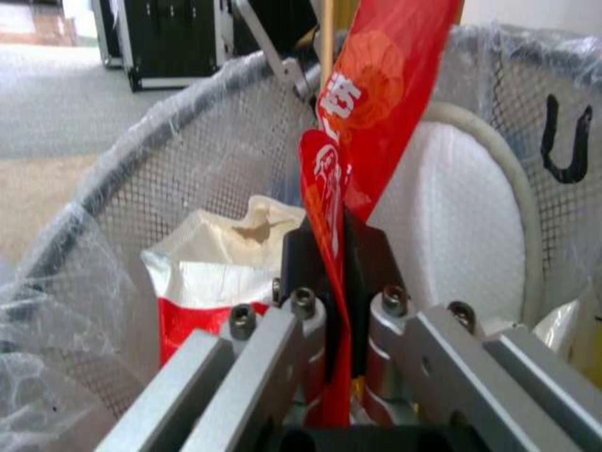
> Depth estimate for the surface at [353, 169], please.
128mm
